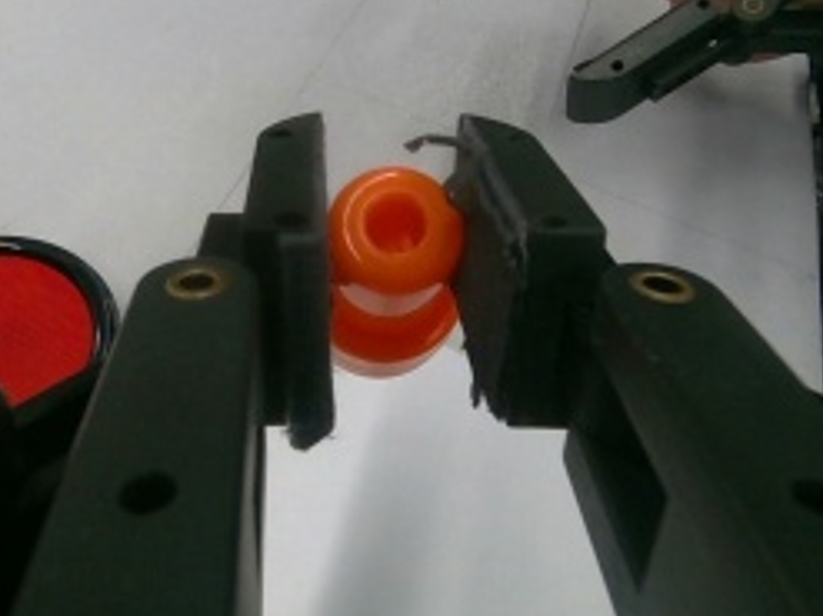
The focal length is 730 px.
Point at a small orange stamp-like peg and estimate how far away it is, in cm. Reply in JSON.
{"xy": [394, 221], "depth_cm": 10.9}
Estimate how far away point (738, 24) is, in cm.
18.3
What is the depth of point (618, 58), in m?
0.183
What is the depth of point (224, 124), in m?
0.257
